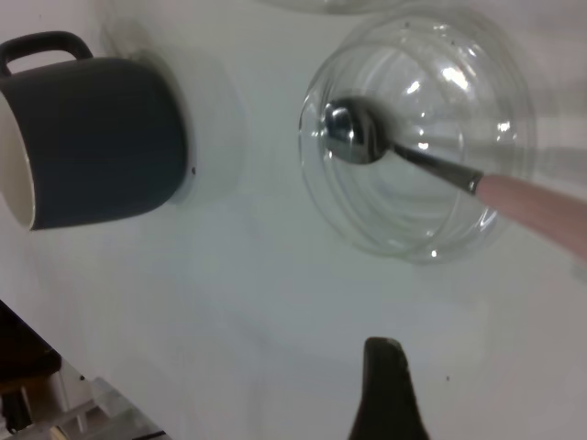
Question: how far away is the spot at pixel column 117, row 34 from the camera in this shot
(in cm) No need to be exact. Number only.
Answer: 35

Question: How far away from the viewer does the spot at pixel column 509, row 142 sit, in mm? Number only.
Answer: 180

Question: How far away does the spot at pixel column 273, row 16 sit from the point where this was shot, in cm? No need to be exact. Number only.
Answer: 24

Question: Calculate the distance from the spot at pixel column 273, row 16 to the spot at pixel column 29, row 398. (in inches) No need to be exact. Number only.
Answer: 126

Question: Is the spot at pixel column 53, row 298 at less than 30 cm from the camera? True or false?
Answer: false

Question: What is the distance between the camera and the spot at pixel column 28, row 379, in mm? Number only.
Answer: 1956

